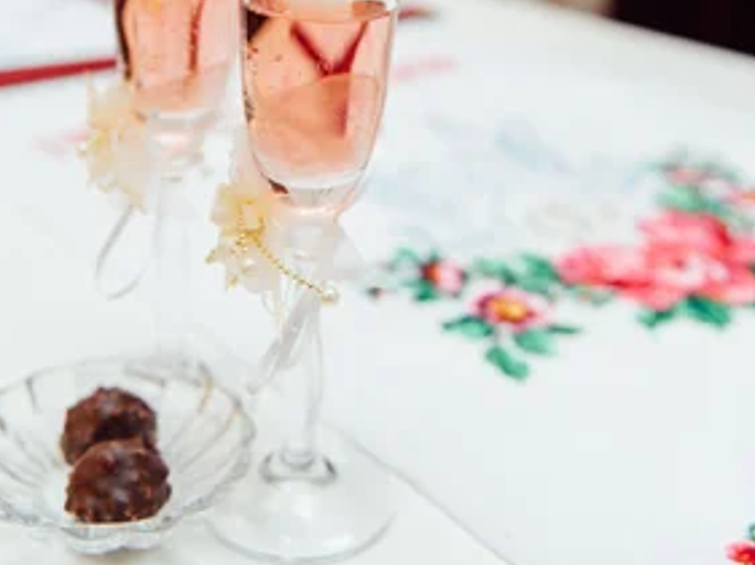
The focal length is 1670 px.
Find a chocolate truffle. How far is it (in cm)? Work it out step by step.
Pixel: (119, 482)
Opposite edges: (68, 496), (165, 469)
Apparent size = sqrt((165 - 68)^2 + (496 - 469)^2) = 101 px
True size: about 3.5 cm
Depth = focal length * true size / apparent size = 1670 * 3.5 / 101 = 57.9 cm
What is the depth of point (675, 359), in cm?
70.5
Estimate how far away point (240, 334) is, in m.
0.719
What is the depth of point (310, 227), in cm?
57.6
